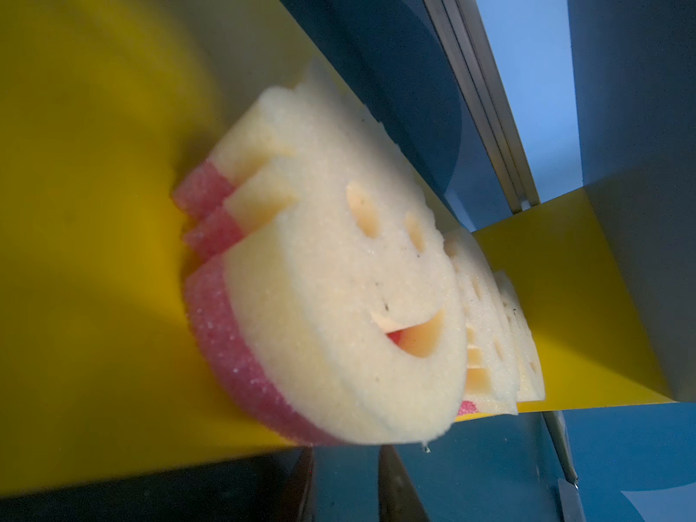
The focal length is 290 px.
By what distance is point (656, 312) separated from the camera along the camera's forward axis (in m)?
0.21

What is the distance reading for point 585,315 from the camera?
0.27 metres

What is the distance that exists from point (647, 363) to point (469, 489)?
18.2 cm

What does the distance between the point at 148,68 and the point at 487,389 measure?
0.16m

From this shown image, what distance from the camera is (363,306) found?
2.43 inches

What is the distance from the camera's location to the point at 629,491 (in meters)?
0.50

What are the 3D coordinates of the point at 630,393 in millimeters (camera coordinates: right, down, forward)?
(233, 102, 233)

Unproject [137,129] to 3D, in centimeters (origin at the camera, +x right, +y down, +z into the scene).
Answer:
(-5.0, -2.9, 7.3)

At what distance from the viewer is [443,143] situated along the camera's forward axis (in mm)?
343

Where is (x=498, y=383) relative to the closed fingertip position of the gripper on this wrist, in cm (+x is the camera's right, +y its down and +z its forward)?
(7.4, -0.4, 4.7)

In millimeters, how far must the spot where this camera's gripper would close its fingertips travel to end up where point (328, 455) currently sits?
21

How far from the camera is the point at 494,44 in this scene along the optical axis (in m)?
0.29

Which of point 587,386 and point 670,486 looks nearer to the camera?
point 587,386

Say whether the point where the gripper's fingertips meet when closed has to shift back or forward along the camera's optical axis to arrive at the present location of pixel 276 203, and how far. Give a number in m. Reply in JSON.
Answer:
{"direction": "back", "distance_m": 0.031}

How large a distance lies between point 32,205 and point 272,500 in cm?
9.0

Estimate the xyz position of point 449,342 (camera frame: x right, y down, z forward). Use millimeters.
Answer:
(32, 25, 91)

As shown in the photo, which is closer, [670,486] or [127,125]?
[127,125]

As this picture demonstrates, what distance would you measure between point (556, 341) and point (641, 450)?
0.51 meters

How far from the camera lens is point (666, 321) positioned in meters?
0.20

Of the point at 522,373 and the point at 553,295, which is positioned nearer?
the point at 522,373

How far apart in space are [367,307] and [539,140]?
0.40 m

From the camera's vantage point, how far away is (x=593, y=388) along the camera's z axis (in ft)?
0.81

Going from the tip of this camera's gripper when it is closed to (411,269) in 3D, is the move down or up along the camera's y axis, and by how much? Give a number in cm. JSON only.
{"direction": "up", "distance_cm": 5.6}

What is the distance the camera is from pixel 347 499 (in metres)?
0.11

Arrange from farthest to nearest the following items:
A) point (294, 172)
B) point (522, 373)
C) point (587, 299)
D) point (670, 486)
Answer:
1. point (670, 486)
2. point (587, 299)
3. point (522, 373)
4. point (294, 172)

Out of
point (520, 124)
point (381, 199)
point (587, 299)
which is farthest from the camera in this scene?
point (520, 124)
